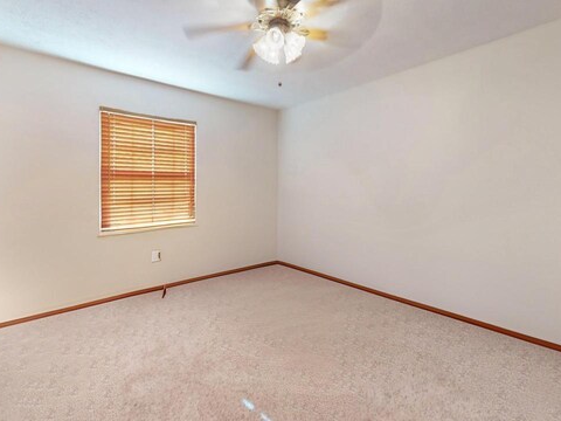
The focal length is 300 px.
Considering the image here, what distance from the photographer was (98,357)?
2.05 meters

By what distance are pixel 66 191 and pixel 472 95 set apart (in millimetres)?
3813

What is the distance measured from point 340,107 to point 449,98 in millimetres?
1236

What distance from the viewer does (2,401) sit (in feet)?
5.25

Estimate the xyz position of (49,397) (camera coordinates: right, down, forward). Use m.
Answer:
(-1.35, 1.08, 1.65)

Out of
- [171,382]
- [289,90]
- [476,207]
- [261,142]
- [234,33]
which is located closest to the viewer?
[171,382]

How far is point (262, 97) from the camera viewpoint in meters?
3.87

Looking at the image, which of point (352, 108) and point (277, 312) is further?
point (352, 108)

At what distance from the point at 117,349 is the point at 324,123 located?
3346mm

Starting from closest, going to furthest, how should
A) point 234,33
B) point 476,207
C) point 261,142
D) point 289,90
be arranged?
point 234,33 < point 476,207 < point 289,90 < point 261,142

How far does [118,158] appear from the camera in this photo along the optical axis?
3.06 metres

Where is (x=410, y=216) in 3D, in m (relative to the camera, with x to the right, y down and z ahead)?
(1.35, 0.07, 3.18)

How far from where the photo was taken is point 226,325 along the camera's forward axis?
8.56ft

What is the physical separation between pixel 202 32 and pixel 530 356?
135 inches

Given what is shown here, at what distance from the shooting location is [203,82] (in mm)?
3260

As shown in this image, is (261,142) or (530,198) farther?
(261,142)

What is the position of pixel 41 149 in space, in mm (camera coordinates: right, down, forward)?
(-2155, -553, 2553)

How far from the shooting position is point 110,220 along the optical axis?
305 centimetres

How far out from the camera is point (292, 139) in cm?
440

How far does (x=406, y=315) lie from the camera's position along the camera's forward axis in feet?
9.69

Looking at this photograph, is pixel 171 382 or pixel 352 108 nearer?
pixel 171 382

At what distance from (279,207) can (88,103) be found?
2.82 meters

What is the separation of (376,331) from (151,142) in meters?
3.01
